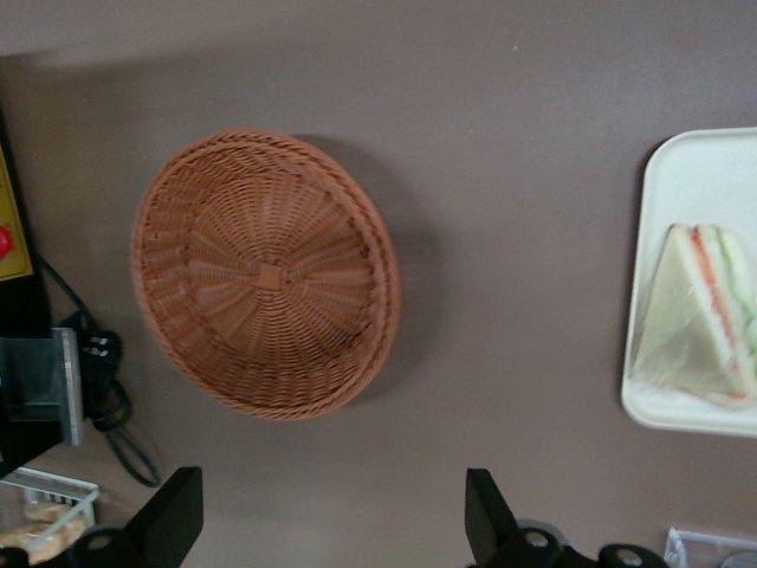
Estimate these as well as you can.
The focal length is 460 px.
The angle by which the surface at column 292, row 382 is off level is 50°.
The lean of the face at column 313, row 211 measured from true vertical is 90°.
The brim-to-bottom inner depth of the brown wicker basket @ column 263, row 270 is 47 mm.
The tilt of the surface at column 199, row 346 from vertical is 34°.
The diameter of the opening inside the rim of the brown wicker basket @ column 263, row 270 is 270 mm.
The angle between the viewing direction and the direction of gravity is 20°.
